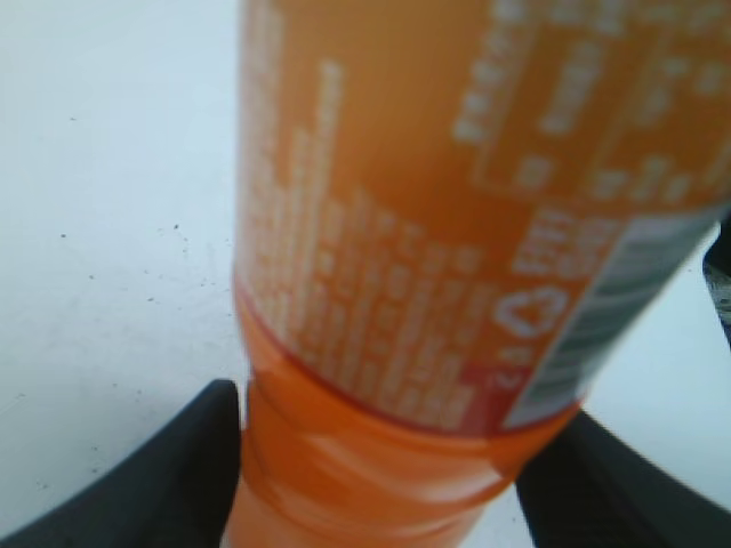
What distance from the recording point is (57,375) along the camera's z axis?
0.160 meters

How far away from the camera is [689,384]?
7.81 inches

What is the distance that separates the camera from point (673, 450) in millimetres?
180

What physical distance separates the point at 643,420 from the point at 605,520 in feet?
0.395

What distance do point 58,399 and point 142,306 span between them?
0.120 ft

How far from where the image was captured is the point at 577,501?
0.293 ft

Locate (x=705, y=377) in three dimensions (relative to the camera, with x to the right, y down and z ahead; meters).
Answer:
(0.121, 0.043, 0.202)

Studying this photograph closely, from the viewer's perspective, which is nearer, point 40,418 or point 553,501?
point 553,501

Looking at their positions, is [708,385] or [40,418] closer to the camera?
[40,418]

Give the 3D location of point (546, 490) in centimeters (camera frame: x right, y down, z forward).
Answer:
(3.2, 4.2, 10.2)

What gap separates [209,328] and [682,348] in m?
0.169

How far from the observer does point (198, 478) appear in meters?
0.093

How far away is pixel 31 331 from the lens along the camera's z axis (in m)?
0.168

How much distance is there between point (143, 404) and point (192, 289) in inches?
1.69

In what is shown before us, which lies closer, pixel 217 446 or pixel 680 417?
pixel 217 446

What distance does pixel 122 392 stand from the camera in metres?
0.158

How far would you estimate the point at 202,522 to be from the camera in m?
0.095

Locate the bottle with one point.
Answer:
(434,230)
